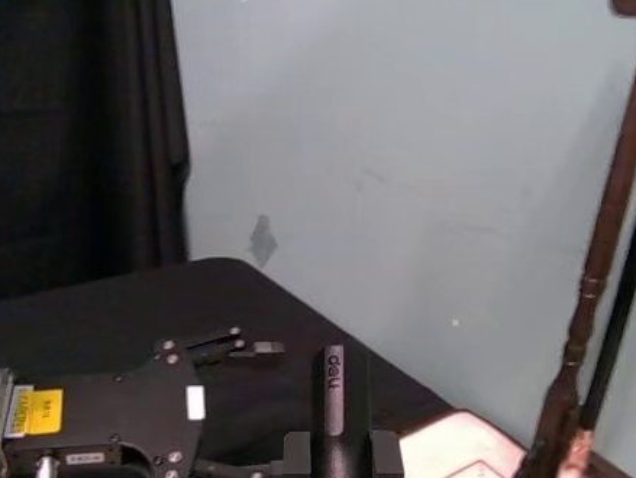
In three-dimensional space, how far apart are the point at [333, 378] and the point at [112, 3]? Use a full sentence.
As the crow flies, the point at [333, 378] to the point at [112, 3] is 31.4 in.
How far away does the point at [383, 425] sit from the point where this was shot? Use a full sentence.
From the lens, the point at [383, 425] is about 19.0 in away.
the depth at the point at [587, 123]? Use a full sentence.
The camera depth at the point at [587, 123] is 15.1 in.
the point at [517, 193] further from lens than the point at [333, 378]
Yes
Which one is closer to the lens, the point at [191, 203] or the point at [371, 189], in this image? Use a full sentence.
Measured from the camera, the closer of the point at [191, 203] and the point at [371, 189] is the point at [371, 189].
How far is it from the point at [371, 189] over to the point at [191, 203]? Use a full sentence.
The direct distance between the point at [371, 189] and the point at [191, 203] works out to 18.2 in.
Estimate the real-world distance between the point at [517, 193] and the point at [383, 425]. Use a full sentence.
As the crow flies, the point at [517, 193] to the point at [383, 425] is 8.7 in.
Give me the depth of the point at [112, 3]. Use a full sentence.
Relative to the camera, the point at [112, 3] sits at a depth of 31.9 in.
